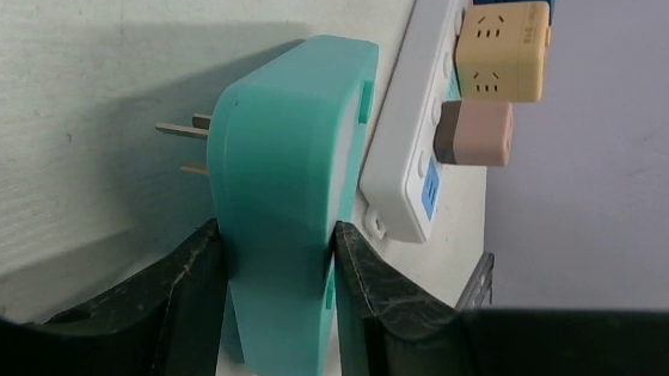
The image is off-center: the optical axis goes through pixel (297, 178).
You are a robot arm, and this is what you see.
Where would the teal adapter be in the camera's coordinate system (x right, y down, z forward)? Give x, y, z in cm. (-0.3, 0.2, 11.2)
